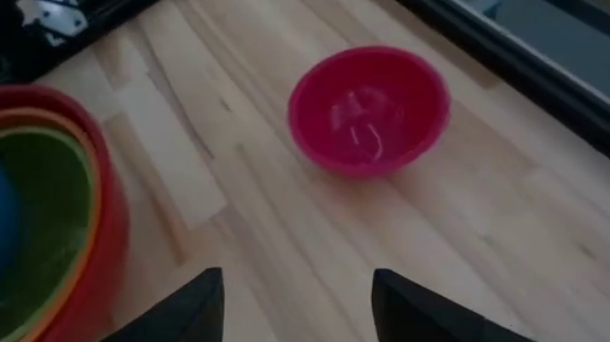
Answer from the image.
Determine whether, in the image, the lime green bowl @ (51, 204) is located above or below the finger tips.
The lime green bowl @ (51, 204) appears above the finger tips in the image.
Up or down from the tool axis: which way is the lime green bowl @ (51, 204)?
The gripper should go down.
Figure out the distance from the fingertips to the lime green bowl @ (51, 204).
0.265 metres, roughly.
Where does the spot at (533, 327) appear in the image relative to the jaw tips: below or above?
In the image, the spot at (533, 327) is below the jaw tips.
